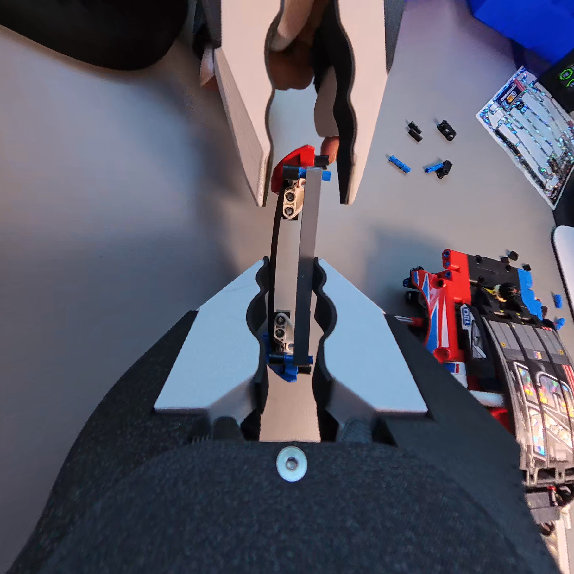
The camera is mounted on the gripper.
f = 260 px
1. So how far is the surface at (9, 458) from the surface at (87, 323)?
Approx. 6.8cm
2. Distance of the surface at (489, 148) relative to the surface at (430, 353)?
Approx. 36.7cm
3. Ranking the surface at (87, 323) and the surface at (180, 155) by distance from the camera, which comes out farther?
The surface at (180, 155)
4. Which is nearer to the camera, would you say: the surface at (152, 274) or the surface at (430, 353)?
The surface at (430, 353)
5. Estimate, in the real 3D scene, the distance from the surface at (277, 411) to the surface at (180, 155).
Approx. 19.0cm
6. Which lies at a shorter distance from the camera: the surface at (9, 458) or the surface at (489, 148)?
The surface at (9, 458)
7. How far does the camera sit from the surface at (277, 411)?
Approx. 16.8cm
